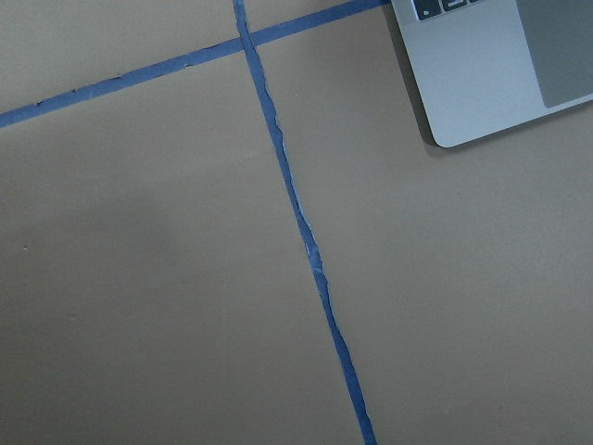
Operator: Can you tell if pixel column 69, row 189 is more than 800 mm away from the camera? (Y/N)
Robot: N
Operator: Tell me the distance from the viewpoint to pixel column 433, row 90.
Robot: 317 mm
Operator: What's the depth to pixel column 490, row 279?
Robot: 335 mm
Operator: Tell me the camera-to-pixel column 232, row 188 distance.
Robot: 328 mm
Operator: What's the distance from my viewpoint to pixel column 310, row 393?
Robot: 343 mm
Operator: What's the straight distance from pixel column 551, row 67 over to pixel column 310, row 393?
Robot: 307 mm
